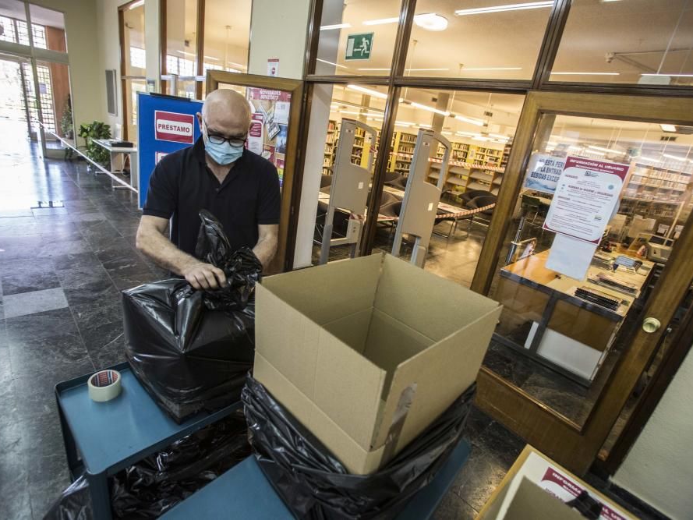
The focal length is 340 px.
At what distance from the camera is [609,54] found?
4285mm

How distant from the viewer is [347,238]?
5.09 metres

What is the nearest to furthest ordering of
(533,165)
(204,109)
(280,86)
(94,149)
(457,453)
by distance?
(457,453), (204,109), (533,165), (280,86), (94,149)

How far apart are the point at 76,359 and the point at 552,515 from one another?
276 centimetres

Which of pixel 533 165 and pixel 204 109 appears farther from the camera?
pixel 533 165

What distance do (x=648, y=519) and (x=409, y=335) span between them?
1902 millimetres

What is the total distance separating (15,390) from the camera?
201 centimetres

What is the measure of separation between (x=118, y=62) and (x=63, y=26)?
91.6 inches

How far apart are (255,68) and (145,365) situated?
3.77m

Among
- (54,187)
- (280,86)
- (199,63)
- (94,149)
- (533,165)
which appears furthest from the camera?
(94,149)

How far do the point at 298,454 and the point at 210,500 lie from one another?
0.75 ft

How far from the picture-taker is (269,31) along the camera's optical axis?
358 centimetres

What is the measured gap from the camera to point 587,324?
2.74 meters

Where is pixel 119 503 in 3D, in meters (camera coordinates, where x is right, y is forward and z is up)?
(-0.77, 1.17, -0.83)

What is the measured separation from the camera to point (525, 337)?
335 cm

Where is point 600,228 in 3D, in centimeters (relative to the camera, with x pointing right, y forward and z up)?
(131, 177, 16)

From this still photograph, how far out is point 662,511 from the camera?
1766mm

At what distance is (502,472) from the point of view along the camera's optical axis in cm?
195

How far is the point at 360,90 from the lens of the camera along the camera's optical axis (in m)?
9.27

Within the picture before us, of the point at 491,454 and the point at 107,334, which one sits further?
the point at 107,334

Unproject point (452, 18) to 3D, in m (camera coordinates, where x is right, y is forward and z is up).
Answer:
(1.33, 4.30, 3.02)

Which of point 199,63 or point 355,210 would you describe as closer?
point 355,210

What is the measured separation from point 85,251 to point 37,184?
3.63 metres
